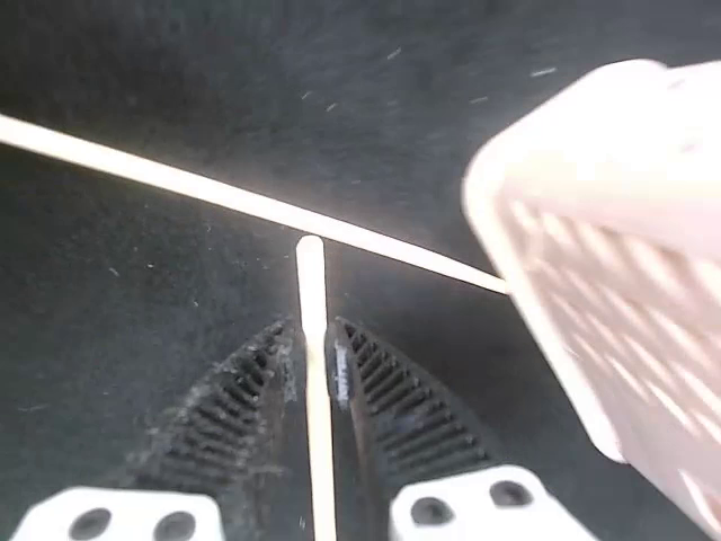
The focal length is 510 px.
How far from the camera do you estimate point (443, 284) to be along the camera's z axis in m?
0.176

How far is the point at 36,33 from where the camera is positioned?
133 mm

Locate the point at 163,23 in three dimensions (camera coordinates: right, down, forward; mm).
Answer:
(-51, -65, 138)

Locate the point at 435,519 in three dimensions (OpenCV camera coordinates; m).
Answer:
(0.012, 0.038, 0.077)

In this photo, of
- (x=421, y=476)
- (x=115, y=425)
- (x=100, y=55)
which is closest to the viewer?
(x=421, y=476)

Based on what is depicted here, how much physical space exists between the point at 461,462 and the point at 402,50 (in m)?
0.117

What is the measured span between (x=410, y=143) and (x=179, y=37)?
2.85 inches

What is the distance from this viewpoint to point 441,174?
0.165 meters

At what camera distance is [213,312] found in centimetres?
16.2

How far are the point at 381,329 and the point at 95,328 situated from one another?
90mm

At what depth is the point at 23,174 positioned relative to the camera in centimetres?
14.2

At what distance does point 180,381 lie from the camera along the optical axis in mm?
166

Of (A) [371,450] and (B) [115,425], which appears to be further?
(B) [115,425]

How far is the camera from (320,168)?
0.514 feet

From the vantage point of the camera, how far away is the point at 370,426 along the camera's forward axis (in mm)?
96

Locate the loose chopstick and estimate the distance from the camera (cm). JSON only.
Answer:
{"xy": [203, 193], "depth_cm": 15.2}

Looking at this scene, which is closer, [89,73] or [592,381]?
[89,73]

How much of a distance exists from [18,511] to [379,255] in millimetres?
145
